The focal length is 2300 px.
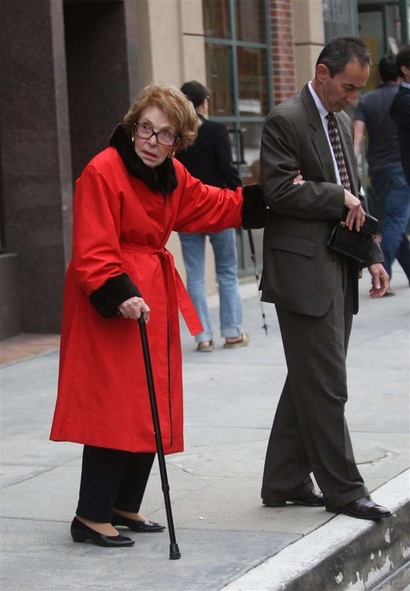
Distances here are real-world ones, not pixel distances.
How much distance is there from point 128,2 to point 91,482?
13.4m

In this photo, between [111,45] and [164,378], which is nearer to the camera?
[164,378]

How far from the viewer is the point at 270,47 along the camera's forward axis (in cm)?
2805

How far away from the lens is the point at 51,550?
916 cm

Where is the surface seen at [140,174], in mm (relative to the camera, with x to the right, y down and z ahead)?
(-249, -471, 8937)

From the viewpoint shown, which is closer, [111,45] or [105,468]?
[105,468]

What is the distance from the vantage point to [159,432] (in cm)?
877

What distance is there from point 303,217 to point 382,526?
4.29 ft

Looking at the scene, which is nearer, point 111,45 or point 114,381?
point 114,381

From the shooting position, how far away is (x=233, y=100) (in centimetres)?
2662

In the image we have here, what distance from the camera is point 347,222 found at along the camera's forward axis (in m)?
9.30

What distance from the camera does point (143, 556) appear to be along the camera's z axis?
29.2 ft

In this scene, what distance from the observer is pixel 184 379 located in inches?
643

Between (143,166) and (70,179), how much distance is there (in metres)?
11.4

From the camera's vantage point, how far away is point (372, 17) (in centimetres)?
3575

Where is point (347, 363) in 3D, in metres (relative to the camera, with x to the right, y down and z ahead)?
(1.05, 0.50, 16.94)

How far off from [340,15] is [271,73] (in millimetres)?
3722

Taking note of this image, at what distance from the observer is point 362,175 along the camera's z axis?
3331 centimetres

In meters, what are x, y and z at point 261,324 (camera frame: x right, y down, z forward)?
(0.51, 0.26, 20.83)

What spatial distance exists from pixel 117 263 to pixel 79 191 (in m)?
0.33

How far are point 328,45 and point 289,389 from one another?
5.05ft
